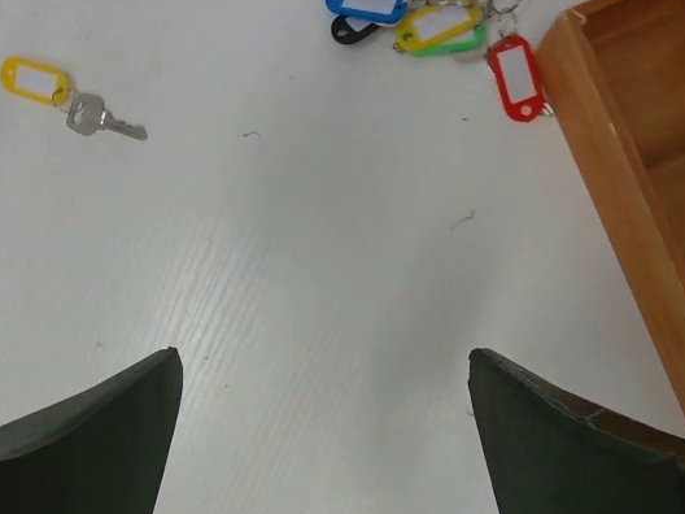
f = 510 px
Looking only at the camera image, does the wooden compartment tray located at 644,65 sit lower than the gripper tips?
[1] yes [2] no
2
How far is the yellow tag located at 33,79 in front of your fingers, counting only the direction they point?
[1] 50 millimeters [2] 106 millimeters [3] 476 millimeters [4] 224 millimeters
4
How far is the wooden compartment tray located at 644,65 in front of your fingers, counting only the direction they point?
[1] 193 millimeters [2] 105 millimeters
1
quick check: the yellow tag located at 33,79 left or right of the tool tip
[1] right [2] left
2
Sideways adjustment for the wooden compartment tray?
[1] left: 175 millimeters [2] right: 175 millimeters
2
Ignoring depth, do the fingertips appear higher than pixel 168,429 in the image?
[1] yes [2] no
1
